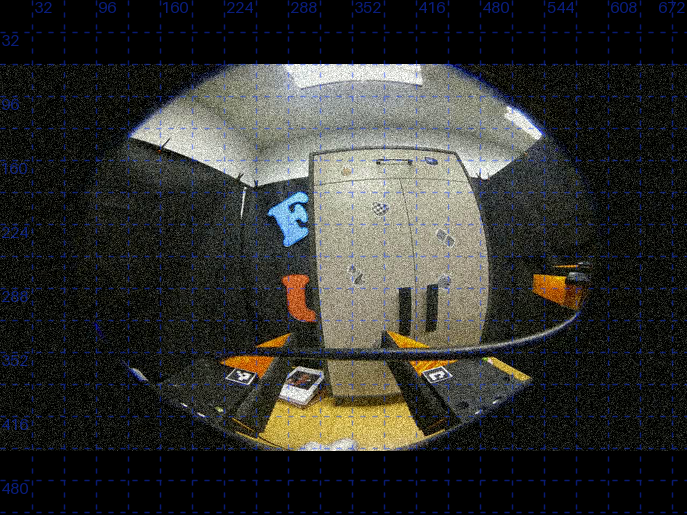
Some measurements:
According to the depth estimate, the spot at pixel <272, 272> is 89.6 cm from the camera.
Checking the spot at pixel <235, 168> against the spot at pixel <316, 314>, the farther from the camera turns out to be the spot at pixel <235, 168>.
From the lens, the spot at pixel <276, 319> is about 87.2 cm away.
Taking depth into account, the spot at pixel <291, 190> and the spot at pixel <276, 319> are 87.8 cm apart.
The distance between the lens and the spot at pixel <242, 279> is 86.8 cm.
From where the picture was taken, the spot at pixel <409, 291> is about 36.6 cm away.
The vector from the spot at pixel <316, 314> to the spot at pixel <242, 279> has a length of 67.7 cm.
